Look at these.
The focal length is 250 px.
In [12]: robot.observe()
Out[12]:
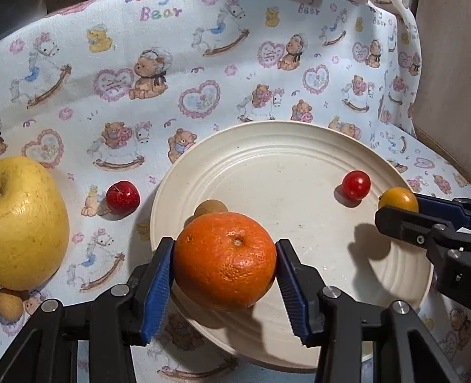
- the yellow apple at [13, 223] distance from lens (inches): 3.6
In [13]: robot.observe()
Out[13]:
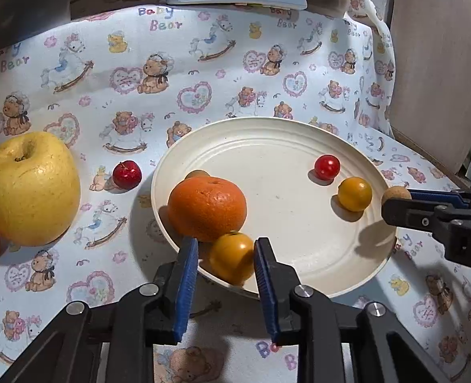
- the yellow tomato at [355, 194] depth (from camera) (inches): 7.1
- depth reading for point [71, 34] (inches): 5.1
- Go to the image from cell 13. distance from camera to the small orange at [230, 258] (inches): 4.4
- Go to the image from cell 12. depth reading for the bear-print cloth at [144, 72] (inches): 5.8
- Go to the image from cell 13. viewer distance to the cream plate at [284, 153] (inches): 9.5
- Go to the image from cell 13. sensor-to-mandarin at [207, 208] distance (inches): 5.4
